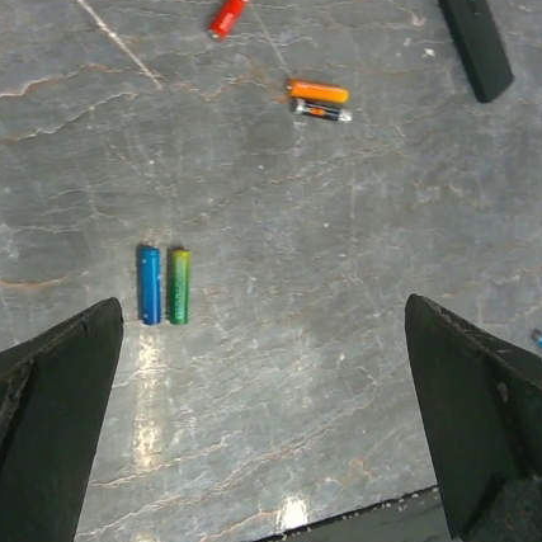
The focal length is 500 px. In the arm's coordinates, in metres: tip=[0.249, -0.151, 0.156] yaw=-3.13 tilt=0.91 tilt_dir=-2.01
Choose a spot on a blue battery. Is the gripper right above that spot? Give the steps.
Blue battery: at (150, 255)
Spot straight below the gripper: (133, 265)
Error right in the image ≈ 0.007 m
Error up in the image ≈ 0.006 m
Image right, in the arm's axes = (cos(yaw), sin(yaw)) = (cos(-3.13), sin(-3.13)) = (-1.000, -0.012)
Image up, in the arm's axes = (-sin(yaw), cos(yaw)) = (0.012, -1.000)
Move = error right × image right + error up × image up = 0.007 × (-1.000, -0.012) + 0.006 × (0.012, -1.000) = (-0.007, -0.006) m
Target = tip + move = (0.249, -0.151) + (-0.007, -0.006) = (0.242, -0.157) m
Distance to move = √((-0.007)² + (-0.006)²) = 0.009 m
Lined up (within 0.02 m)? 0.009 < 0.02, so yes
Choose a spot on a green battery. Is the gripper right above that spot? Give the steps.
Green battery: at (180, 258)
Spot straight below the gripper: (133, 265)
Error right in the image ≈ 0.024 m
Error up in the image ≈ 0.003 m
Image right, in the arm's axes = (cos(yaw), sin(yaw)) = (cos(-3.13), sin(-3.13)) = (-1.000, -0.012)
Image up, in the arm's axes = (-sin(yaw), cos(yaw)) = (0.012, -1.000)
Move = error right × image right + error up × image up = 0.024 × (-1.000, -0.012) + 0.003 × (0.012, -1.000) = (-0.024, -0.003) m
Target = tip + move = (0.249, -0.151) + (-0.024, -0.003) = (0.225, -0.154) m
Distance to move = √((-0.024)² + (-0.003)²) = 0.024 m
Lined up (within 0.02 m)? 0.024 ≥ 0.02, so no
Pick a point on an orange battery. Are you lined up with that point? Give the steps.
Orange battery: at (300, 88)
Spot straight below the gripper: (133, 265)
Error right in the image ≈ 0.102 m
Error up in the image ≈ 0.105 m
Image right, in the arm's axes = (cos(yaw), sin(yaw)) = (cos(-3.13), sin(-3.13)) = (-1.000, -0.012)
Image up, in the arm's axes = (-sin(yaw), cos(yaw)) = (0.012, -1.000)
Move = error right × image right + error up × image up = 0.102 × (-1.000, -0.012) + 0.105 × (0.012, -1.000) = (-0.101, -0.106) m
Target = tip + move = (0.249, -0.151) + (-0.101, -0.106) = (0.148, -0.257) m
Distance to move = √((-0.101)² + (-0.106)²) = 0.146 m
Lined up (within 0.02 m)? 0.146 ≥ 0.02, so no
